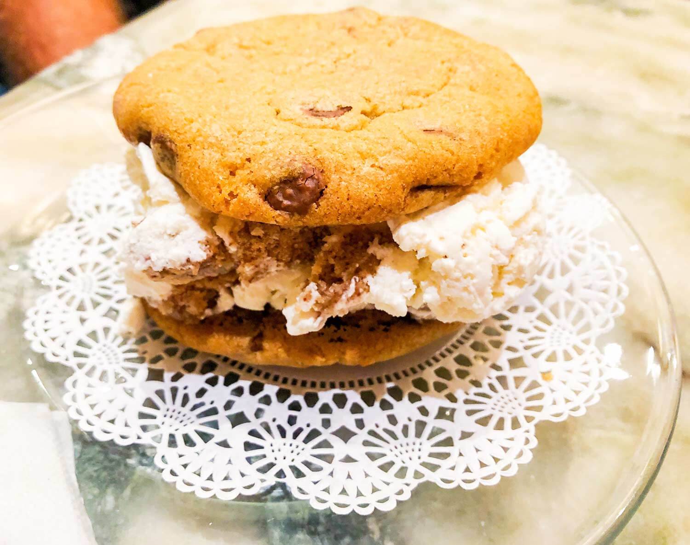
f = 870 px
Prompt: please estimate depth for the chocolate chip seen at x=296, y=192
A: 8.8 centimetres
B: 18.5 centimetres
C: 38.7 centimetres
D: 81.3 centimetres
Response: B

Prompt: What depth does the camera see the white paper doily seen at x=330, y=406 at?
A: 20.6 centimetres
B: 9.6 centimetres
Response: A

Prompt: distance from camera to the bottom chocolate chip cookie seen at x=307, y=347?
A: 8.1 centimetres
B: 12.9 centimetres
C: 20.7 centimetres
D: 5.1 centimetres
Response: C

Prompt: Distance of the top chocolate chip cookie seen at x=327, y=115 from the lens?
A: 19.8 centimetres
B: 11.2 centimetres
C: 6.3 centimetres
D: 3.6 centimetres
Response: A

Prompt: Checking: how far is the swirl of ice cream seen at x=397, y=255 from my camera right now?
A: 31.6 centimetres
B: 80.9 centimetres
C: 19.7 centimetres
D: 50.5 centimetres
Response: C

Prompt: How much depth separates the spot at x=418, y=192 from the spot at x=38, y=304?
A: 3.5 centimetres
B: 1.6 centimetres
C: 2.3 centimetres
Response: A

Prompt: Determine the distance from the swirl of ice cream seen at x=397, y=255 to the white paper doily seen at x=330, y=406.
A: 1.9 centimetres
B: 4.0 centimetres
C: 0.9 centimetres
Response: B

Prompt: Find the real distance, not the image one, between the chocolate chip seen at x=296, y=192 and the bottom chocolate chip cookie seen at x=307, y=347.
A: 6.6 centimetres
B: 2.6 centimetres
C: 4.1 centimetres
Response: C

